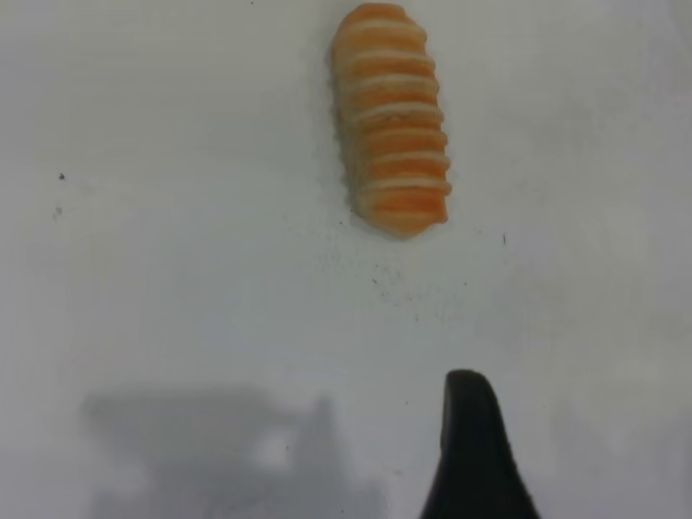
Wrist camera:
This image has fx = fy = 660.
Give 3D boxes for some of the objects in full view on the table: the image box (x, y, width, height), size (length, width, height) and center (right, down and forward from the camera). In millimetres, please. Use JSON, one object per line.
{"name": "orange ridged bread", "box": [332, 3, 119, 234], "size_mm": [143, 58, 43], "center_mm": [26, -84, 411]}

